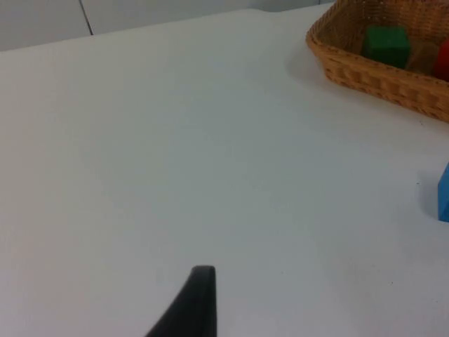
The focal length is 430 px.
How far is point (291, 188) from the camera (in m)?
0.493
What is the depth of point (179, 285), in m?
0.426
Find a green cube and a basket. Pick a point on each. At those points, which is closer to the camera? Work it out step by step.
Green cube: pixel (387, 43), depth ≈ 55.1 cm
Basket: pixel (335, 36), depth ≈ 61.4 cm
Compare the depths: 55.1 < 61.4
Closer: green cube
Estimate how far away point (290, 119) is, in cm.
56.6
